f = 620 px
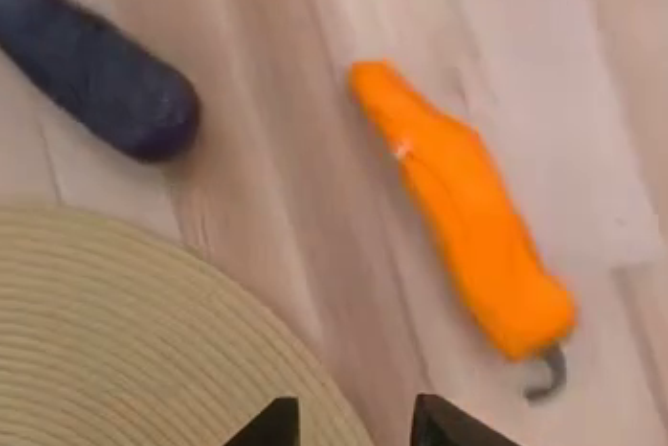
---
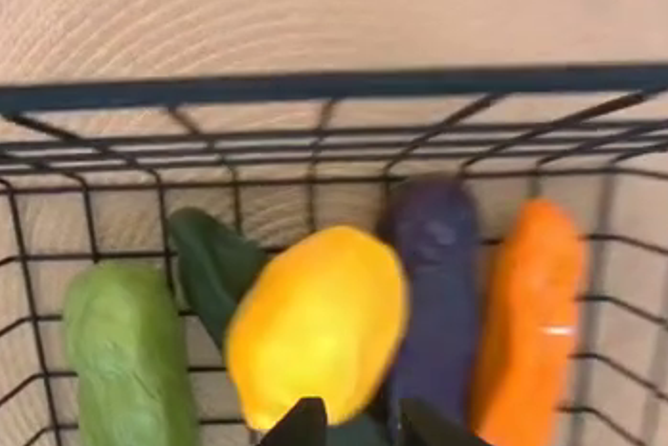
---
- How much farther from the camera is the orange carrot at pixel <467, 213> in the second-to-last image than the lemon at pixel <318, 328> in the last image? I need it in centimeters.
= 3
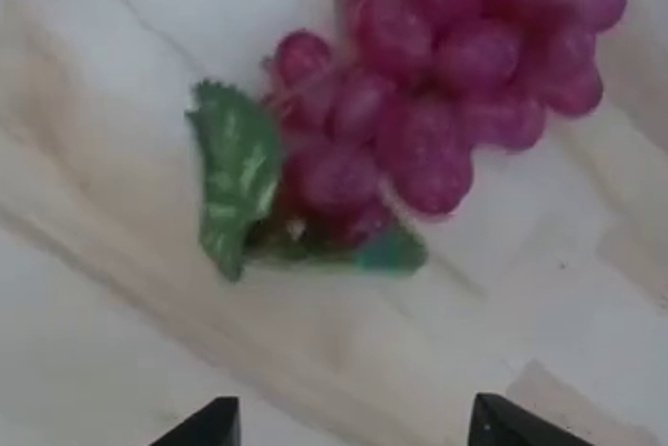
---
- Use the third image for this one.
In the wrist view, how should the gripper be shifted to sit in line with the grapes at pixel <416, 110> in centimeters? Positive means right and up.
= (2, 5)
